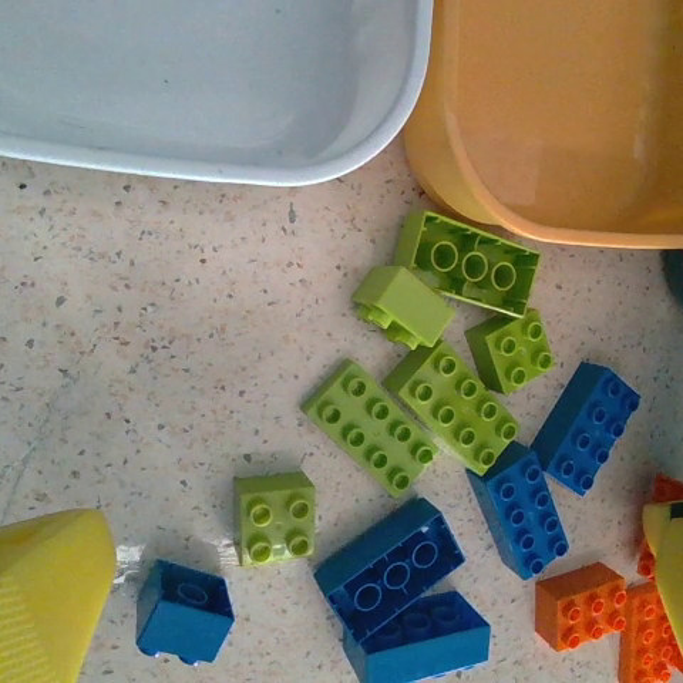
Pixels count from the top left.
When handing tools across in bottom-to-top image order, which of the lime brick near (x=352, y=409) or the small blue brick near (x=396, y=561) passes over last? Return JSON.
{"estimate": "the lime brick"}
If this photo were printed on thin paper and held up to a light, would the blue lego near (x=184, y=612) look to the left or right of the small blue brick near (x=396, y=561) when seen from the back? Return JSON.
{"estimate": "right"}
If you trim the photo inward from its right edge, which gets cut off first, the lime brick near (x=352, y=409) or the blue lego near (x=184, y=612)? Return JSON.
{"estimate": "the lime brick"}
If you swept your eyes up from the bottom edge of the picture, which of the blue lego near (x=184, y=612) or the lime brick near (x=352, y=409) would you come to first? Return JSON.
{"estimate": "the blue lego"}
